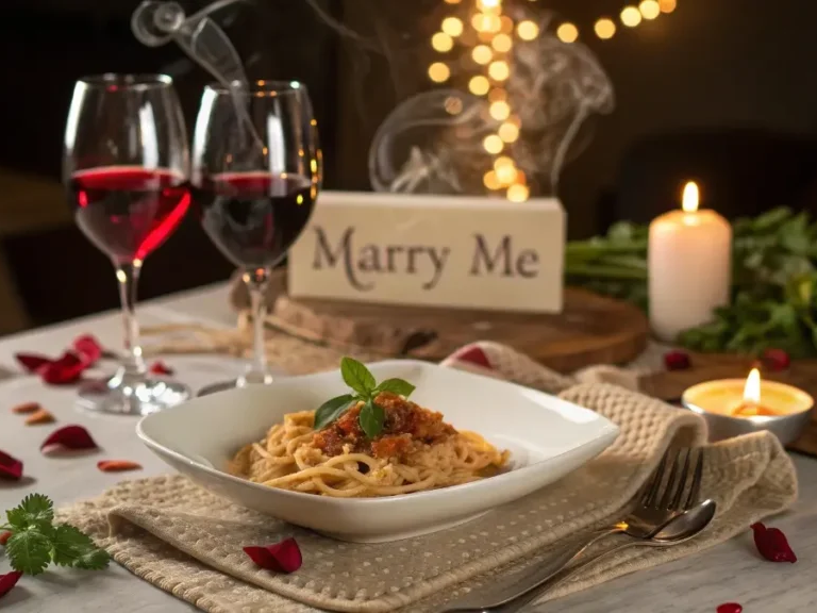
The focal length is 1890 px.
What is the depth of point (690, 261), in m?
1.37
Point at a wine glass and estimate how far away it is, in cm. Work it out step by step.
Pixel: (126, 205)
Edges: (122, 75), (132, 411)
Size in the image = sqrt((132 - 122)^2 + (411 - 75)^2) = 336 px
True size ≈ 21.4 cm
Depth = focal length * true size / size in the image = 1890 * 21.4 / 336 = 120.4 cm
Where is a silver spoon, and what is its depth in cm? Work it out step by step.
Pixel: (661, 539)
Edges: (447, 611), (717, 509)
Size in the image = sqrt((717 - 447)^2 + (611 - 509)^2) = 289 px
True size ≈ 15.0 cm
Depth = focal length * true size / size in the image = 1890 * 15.0 / 289 = 98.1 cm
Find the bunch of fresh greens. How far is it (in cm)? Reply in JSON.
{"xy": [32, 537], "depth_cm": 95.2}
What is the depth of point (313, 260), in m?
1.41
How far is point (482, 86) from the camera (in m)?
1.46
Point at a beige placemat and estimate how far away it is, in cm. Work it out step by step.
Pixel: (457, 554)
Edges: (126, 565), (789, 462)
Size in the image = sqrt((789 - 126)^2 + (565 - 462)^2) = 671 px
True size ≈ 34.8 cm
Depth = focal length * true size / size in the image = 1890 * 34.8 / 671 = 98.0 cm
